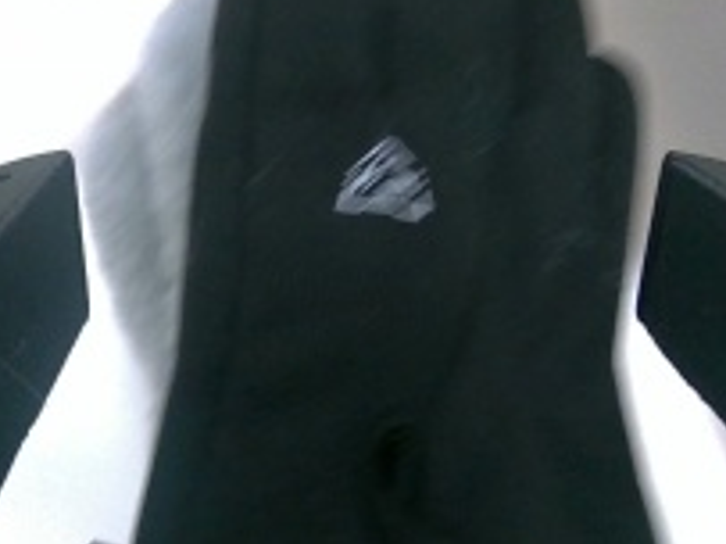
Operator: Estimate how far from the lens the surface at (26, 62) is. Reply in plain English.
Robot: The range from the camera to the surface at (26, 62) is 0.229 m.
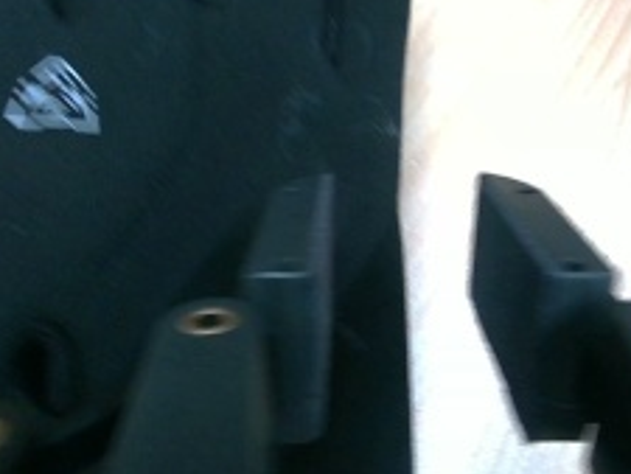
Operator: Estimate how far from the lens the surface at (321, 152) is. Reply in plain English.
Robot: The range from the camera to the surface at (321, 152) is 0.143 m.
